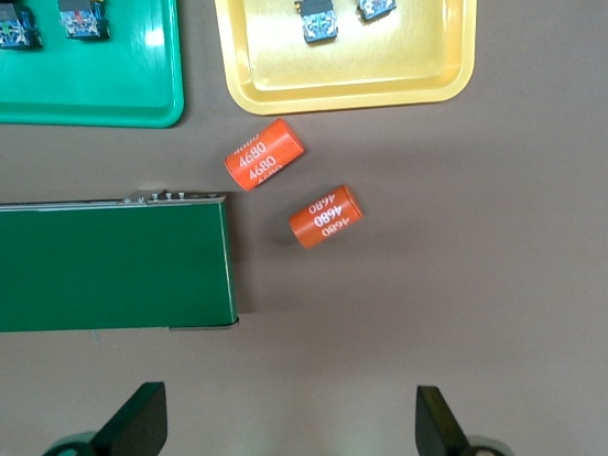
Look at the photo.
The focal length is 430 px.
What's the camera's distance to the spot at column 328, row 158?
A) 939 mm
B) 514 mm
B
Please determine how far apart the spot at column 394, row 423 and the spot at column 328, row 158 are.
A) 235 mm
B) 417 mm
B
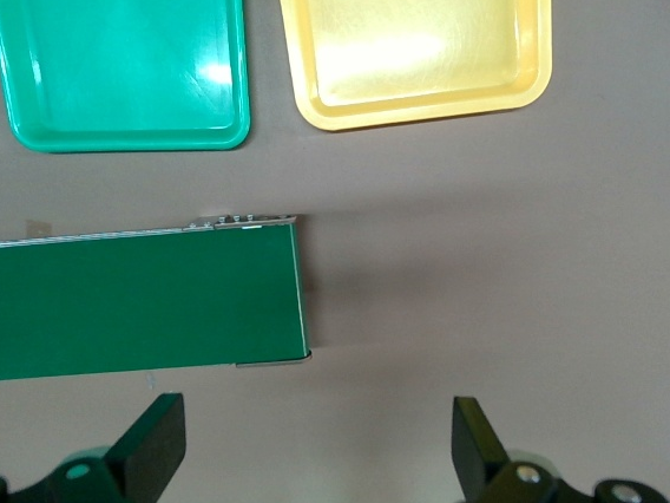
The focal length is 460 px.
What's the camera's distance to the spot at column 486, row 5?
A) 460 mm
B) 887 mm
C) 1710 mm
A
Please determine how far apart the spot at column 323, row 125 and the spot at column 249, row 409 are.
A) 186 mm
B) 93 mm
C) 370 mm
C
